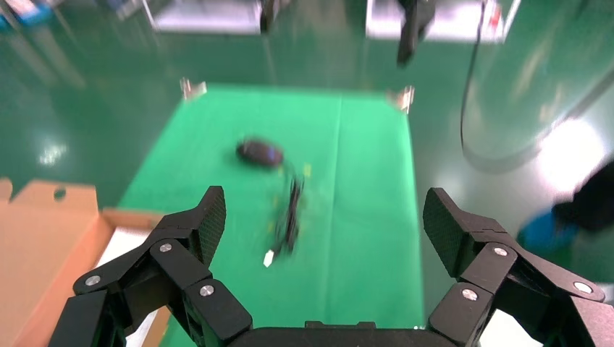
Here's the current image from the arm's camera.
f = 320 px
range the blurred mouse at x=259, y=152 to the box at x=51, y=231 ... 366 mm
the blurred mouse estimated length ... 97 mm
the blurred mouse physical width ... 52 mm
